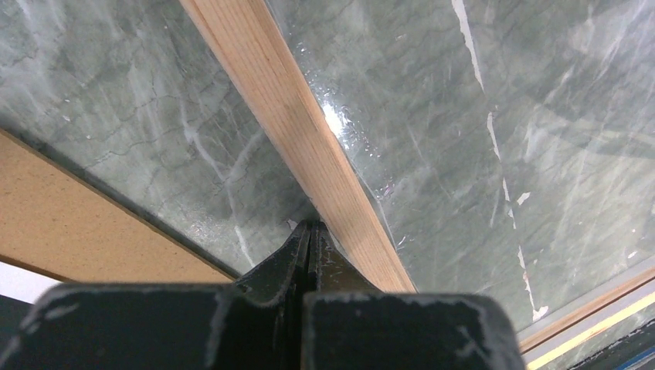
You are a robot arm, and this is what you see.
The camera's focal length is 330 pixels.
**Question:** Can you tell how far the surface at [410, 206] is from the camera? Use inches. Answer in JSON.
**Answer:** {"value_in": 6.4}

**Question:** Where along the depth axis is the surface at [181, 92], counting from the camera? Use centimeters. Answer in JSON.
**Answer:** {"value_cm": 11.1}

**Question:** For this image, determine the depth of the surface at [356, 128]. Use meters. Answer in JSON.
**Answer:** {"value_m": 0.135}

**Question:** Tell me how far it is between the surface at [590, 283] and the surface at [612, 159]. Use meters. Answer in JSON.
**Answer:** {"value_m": 0.115}

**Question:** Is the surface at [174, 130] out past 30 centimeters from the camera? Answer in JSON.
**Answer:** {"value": false}

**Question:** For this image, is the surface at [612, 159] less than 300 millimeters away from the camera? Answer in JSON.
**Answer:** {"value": true}

